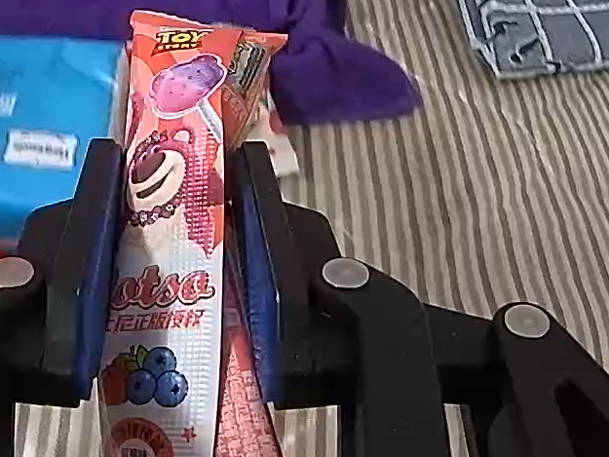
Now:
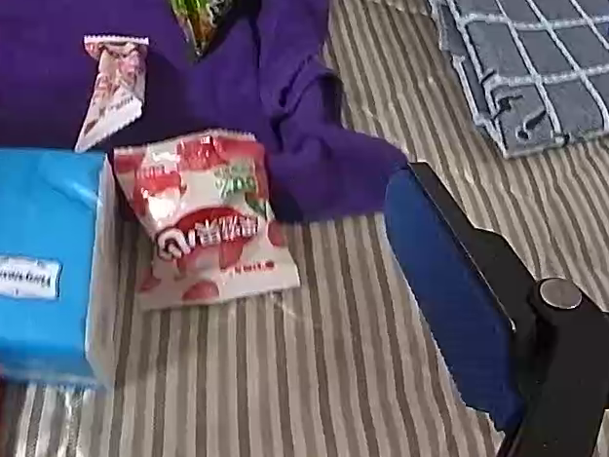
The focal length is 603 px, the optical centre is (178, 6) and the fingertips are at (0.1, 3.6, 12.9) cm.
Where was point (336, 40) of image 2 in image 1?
out of view
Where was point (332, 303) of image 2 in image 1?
[327, 191]
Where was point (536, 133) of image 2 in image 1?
[528, 58]
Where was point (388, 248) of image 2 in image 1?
[381, 151]
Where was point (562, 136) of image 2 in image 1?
[554, 65]
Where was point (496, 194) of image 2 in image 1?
[487, 113]
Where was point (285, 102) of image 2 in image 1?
[292, 10]
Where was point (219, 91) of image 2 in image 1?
out of view
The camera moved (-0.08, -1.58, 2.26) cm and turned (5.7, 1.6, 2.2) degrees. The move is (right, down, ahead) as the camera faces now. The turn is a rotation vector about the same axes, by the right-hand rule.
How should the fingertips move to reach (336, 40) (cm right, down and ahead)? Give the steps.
Match in image 1: out of view, so can't triangulate
Depth ≈ 37.1 cm
Right of the camera ≈ 10.0 cm
Down from the camera ≈ 2.1 cm
From the fingertips = (right, down, depth) − fingertips = (10.0, 2.1, 37.1) − (0.1, 3.6, 12.9) = (9.9, -1.5, 24.2) cm
Is that point where the fingertips would close? no
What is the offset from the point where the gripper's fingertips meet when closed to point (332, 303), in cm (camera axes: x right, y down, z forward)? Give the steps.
Match in image 1: (327, 191)
Lens distortion: too large to triangulate
Depth ≈ 22.5 cm
Right of the camera ≈ 6.5 cm
Down from the camera ≈ 12.5 cm
From the fingertips = (right, down, depth) − fingertips = (6.5, 12.5, 22.5) − (0.1, 3.6, 12.9) = (6.4, 8.9, 9.6) cm
Is that point where the fingertips would close? no
